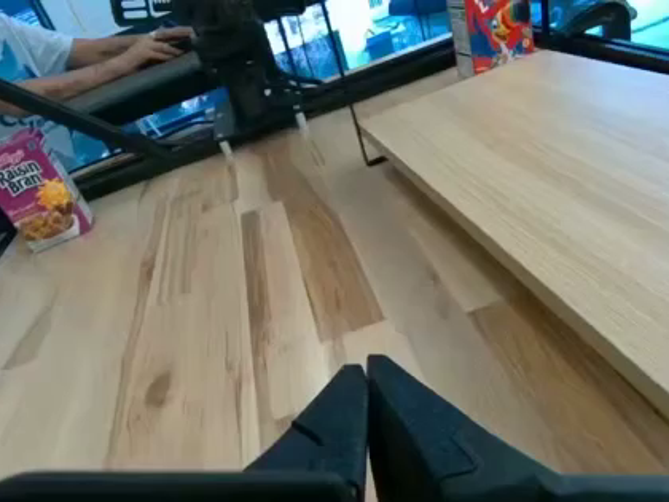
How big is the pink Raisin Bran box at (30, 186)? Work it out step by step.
Actual span ≈ 12.2 cm
Edges: (1, 141), (63, 239)
Span in pixels = √((63 − 1)² + (239 − 141)²) = 116 px
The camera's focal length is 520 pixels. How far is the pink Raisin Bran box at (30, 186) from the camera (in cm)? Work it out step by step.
Depth = focal length × actual span ÷ span in pixels = 520 × 12.2 ÷ 116 = 54.7 cm
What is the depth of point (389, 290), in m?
0.346
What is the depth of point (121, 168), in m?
0.722
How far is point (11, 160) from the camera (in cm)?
55.7
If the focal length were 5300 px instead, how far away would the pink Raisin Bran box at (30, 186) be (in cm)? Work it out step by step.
Depth = focal length × actual span ÷ span in pixels = 5300 × 12.2 ÷ 116 = 557.4 cm
